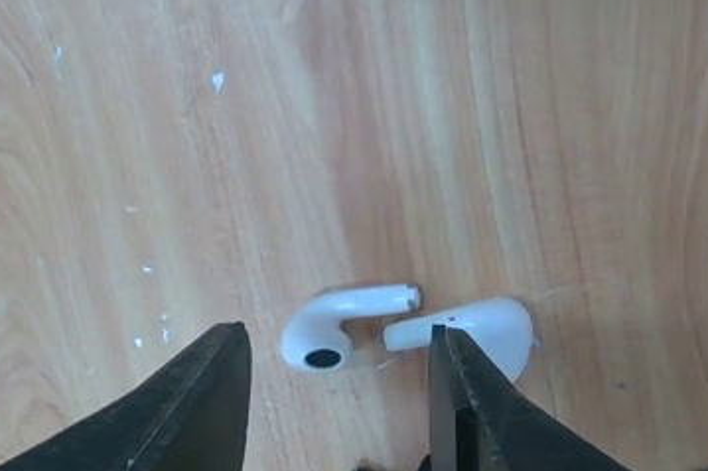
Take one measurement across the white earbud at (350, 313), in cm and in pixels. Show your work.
Physical size ≈ 3.0 cm
Opposite edges: (286, 363), (389, 284)
Size in pixels = √((389 - 286)² + (363 - 284)²) = 130 px
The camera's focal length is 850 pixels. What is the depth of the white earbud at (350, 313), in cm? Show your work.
Depth = focal length · physical size / size in pixels = 850 · 3.0 / 130 = 19.6 cm
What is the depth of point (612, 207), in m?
0.172
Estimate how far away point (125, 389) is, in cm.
20.6
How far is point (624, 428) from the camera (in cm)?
17.9
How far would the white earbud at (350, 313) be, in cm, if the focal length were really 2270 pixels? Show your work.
Depth = focal length · physical size / size in pixels = 2270 · 3.0 / 130 = 52.4 cm
